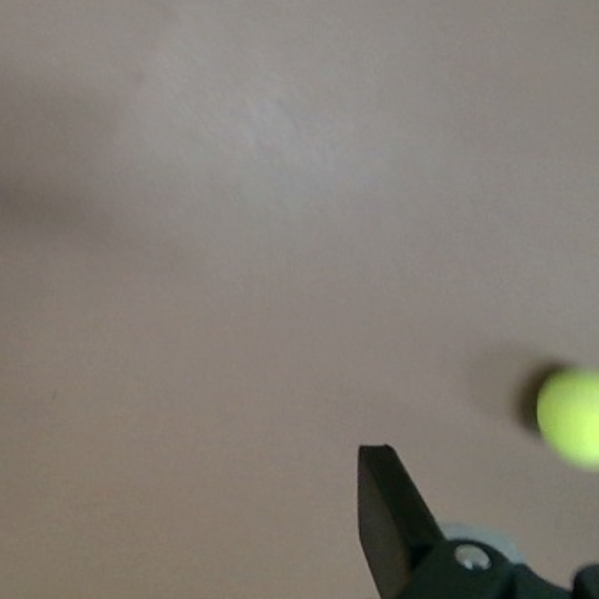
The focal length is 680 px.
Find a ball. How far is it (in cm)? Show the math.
Location: (584, 413)
Edge pixels: (586, 370), (586, 469)
Size in the image = 469 − 370 = 99 px
Physical size ≈ 7.3 cm
Distance = focal length × physical size ÷ size in the image = 680 × 7.3 ÷ 99 = 50.1 cm
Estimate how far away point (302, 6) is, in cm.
46.9
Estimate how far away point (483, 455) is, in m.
0.55
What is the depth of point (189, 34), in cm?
46.2
